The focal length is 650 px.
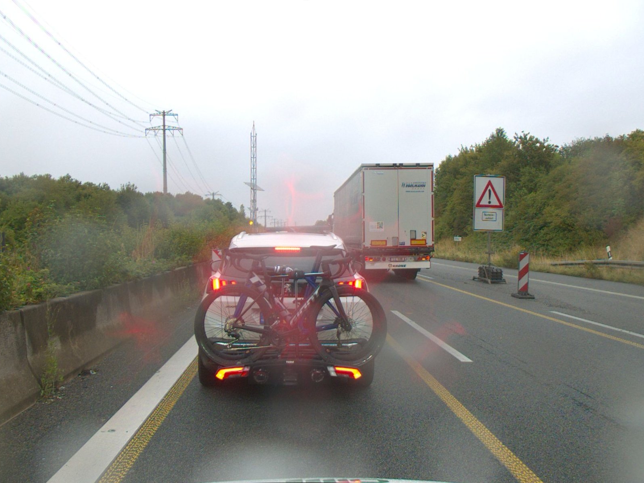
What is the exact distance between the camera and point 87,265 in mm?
8810

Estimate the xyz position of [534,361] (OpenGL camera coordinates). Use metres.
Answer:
(2.70, -1.45, -8.34)

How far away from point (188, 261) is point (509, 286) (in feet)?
35.9

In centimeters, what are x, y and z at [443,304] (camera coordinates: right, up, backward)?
(293, -144, -1579)

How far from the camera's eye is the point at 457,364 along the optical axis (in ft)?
26.6

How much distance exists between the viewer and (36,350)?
6273 millimetres

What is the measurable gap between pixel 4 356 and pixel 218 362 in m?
1.92

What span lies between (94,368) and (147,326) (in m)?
2.69

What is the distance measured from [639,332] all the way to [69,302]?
9.04m

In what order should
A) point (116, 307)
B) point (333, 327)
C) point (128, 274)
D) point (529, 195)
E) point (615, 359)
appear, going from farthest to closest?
point (529, 195) > point (128, 274) > point (116, 307) > point (615, 359) > point (333, 327)

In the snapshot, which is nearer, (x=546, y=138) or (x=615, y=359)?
(x=615, y=359)

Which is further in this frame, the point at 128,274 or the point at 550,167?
the point at 550,167

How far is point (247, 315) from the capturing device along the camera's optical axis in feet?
17.9

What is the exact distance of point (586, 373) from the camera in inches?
297

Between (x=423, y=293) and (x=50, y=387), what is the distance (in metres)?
14.0

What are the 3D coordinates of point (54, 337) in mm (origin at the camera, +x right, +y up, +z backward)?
(-2668, -906, -6402)

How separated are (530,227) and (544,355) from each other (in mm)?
40266

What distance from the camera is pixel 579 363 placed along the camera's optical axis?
26.8 feet

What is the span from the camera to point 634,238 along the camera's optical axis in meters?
34.8

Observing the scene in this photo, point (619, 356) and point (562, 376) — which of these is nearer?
point (562, 376)

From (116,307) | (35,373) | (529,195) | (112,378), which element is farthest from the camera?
(529,195)

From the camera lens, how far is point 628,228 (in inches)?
1463

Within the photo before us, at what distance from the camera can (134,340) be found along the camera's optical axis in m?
9.56
